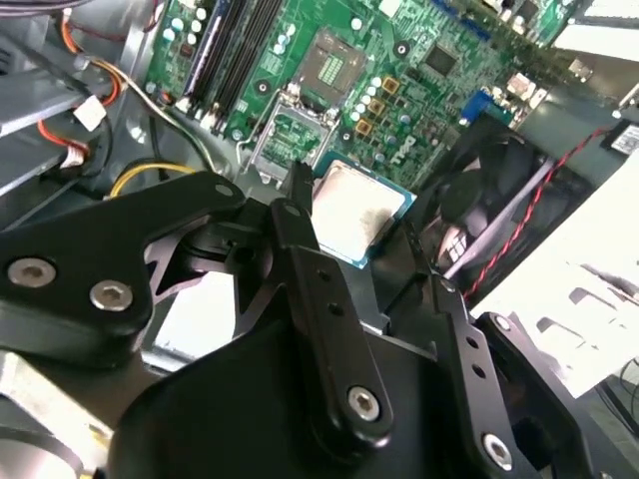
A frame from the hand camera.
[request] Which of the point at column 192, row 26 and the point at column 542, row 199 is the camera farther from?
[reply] the point at column 192, row 26
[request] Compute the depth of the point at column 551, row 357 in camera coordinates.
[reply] 45.3 cm
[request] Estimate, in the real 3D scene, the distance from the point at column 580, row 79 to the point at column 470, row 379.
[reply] 22.9 cm
